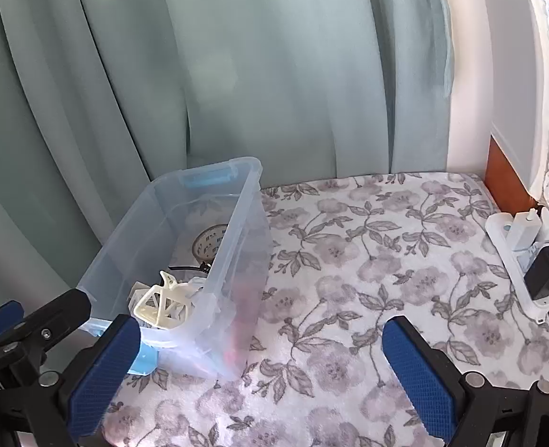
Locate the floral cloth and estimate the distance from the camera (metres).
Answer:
[372,276], 0.408 metres

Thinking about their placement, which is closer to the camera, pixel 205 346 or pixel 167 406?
pixel 205 346

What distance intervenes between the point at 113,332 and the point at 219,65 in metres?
0.44

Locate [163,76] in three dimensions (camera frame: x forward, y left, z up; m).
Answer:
(0.453, 0.197, 0.266)

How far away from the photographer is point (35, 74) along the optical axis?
28.5cm

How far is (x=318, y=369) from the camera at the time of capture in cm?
32.3

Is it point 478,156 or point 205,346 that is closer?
point 205,346

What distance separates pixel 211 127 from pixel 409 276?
0.42m

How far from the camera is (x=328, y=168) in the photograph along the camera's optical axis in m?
0.58

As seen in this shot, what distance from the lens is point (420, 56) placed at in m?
0.37

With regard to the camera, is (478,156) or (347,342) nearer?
(347,342)

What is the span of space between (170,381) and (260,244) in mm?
243

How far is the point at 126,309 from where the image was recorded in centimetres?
36.9

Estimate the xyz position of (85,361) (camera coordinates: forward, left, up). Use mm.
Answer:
(68, 57, -42)

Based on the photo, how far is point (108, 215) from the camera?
0.46m

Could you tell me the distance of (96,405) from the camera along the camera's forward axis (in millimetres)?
62

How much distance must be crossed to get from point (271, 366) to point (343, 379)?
0.307 ft

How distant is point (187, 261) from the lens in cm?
54.0
